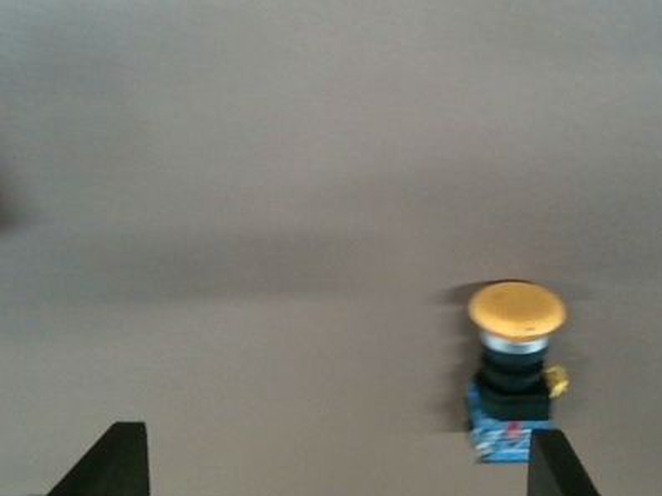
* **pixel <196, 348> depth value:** 12.5 in
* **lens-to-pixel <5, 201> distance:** 11.5 in
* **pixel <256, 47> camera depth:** 10.2 in
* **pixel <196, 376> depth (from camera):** 12.7 in
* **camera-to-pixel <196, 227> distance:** 11.5 in
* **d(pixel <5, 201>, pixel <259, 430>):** 6.3 in
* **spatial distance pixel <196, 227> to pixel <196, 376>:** 3.1 in
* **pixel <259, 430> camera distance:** 13.1 in
